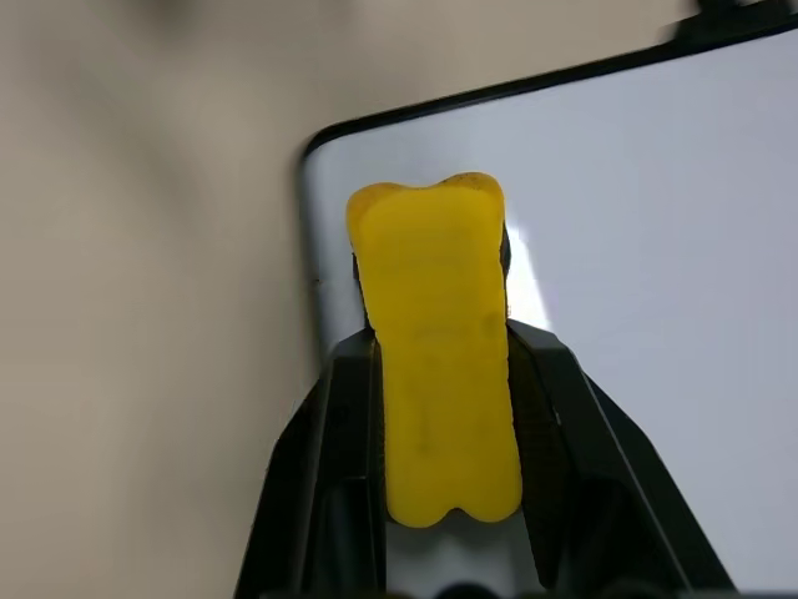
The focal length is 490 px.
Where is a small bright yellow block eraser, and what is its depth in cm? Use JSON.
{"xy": [425, 242], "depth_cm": 9.4}
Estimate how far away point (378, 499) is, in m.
0.066
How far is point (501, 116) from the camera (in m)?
0.123
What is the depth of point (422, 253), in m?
0.093
